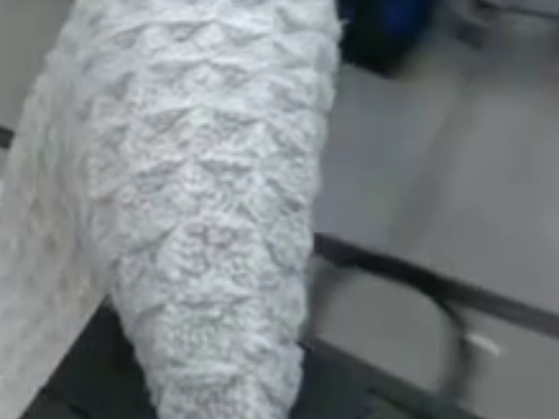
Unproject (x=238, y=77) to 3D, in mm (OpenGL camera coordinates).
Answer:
(-5, 15, -96)

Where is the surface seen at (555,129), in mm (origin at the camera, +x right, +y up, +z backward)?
(696, 211, -2328)

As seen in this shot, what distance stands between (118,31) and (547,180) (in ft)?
7.00

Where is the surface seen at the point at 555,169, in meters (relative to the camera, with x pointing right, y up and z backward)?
(0.649, 0.098, -2.176)

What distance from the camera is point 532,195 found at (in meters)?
2.07

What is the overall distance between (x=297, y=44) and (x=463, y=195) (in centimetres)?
194.6

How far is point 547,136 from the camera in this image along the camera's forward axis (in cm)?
229.6

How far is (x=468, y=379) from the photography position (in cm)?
139.0

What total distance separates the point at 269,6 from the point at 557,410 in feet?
5.23

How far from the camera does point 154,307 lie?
81 millimetres

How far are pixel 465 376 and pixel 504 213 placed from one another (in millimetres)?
689

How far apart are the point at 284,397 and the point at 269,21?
0.156 feet

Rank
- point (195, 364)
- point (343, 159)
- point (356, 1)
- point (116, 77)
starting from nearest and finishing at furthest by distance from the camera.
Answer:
1. point (195, 364)
2. point (116, 77)
3. point (343, 159)
4. point (356, 1)

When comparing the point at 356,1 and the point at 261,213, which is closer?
the point at 261,213

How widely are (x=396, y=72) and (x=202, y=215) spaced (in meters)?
2.31

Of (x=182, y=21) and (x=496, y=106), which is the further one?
(x=496, y=106)

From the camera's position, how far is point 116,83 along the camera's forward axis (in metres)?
0.10

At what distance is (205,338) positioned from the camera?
7.8cm

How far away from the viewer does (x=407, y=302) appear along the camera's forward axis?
5.281 feet

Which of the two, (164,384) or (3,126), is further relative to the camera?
(3,126)

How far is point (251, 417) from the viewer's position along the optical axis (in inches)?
2.90

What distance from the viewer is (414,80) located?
7.756 ft

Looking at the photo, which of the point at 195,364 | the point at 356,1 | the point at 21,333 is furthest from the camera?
the point at 356,1
